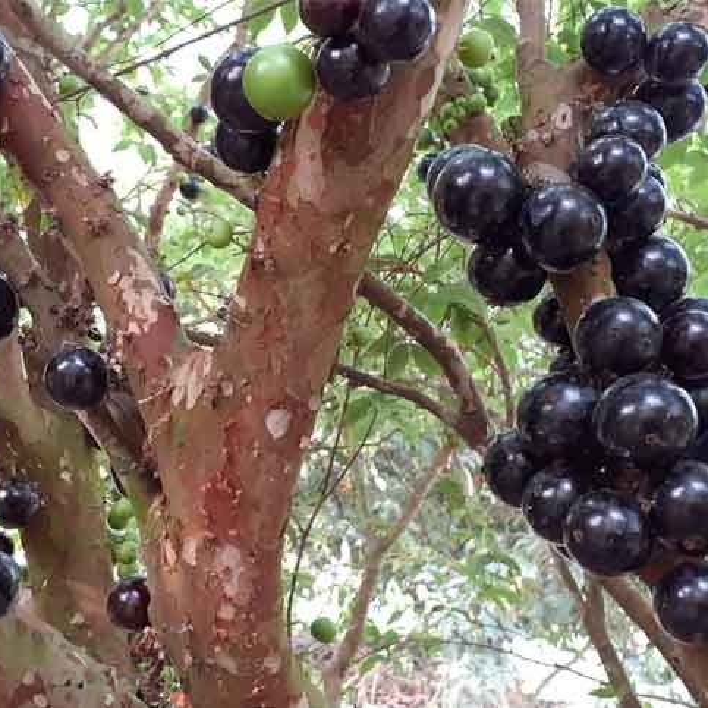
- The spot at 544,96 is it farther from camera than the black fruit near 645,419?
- Yes.
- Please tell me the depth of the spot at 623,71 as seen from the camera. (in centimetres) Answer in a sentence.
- The z-distance from the camera to the spot at 623,71 is 41.1 centimetres.
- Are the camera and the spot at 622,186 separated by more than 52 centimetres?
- No.
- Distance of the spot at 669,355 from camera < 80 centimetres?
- Yes.
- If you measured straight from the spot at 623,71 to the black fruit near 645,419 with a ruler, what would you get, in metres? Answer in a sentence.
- From the spot at 623,71 to the black fruit near 645,419 it is 0.112 metres.
